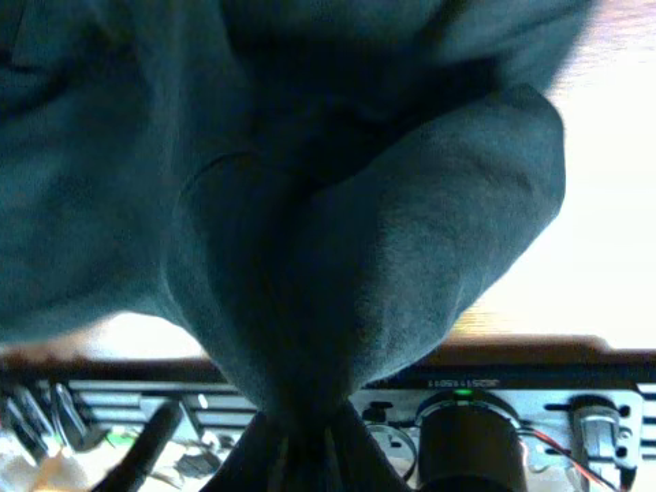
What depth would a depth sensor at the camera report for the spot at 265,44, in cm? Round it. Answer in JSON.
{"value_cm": 23}
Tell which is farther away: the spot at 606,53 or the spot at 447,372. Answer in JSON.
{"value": "spot at 447,372"}
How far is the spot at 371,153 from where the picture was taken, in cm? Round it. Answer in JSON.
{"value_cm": 25}
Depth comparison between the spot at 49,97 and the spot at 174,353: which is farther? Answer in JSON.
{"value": "spot at 174,353"}
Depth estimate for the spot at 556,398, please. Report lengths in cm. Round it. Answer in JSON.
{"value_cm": 28}
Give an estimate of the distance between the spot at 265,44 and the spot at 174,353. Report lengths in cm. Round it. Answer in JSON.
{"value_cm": 27}
